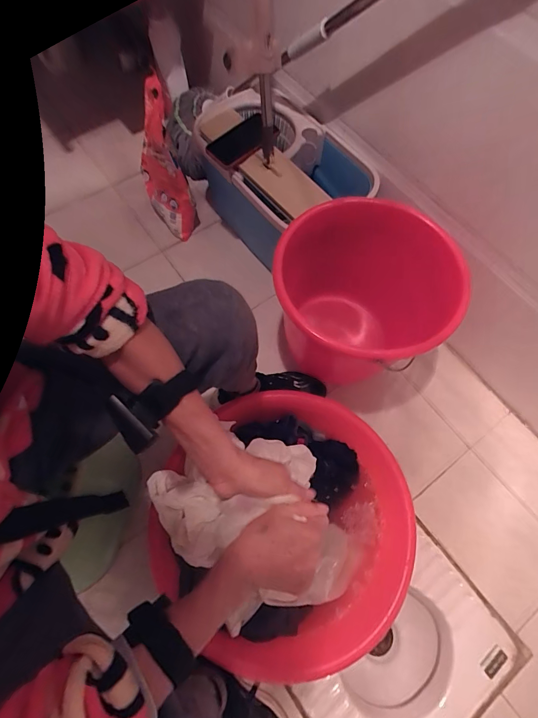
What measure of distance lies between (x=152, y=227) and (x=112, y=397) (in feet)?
2.792

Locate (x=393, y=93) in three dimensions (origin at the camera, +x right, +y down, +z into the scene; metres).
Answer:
(0.244, -0.518, 0.715)

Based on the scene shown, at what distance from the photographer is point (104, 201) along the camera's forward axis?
1.170 meters

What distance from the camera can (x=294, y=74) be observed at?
86.5cm

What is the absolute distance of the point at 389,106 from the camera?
2.435 ft

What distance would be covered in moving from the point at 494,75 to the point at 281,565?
0.781 meters

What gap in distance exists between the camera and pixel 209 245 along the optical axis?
1.108 meters

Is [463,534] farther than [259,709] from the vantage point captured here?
Yes

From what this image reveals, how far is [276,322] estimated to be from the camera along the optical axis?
0.958 meters

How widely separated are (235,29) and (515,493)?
132.3cm

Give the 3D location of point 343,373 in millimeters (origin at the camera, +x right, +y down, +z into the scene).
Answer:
(177, 33, 868)

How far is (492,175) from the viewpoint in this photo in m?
0.706

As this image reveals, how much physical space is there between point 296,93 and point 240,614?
1.146 m

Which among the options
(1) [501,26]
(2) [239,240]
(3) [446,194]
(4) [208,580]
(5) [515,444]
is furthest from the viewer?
(2) [239,240]

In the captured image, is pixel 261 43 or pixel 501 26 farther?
pixel 261 43

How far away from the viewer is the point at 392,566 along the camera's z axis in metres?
0.683

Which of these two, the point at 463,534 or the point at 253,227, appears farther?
the point at 253,227

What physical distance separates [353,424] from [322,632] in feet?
1.230

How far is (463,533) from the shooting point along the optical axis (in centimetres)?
82.5

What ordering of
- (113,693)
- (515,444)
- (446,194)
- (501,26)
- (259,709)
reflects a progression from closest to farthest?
(113,693), (501,26), (259,709), (446,194), (515,444)

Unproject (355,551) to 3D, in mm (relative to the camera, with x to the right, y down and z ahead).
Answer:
(177, 395, 750)

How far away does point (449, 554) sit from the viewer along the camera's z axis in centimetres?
81.6

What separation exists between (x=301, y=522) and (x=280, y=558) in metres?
0.042
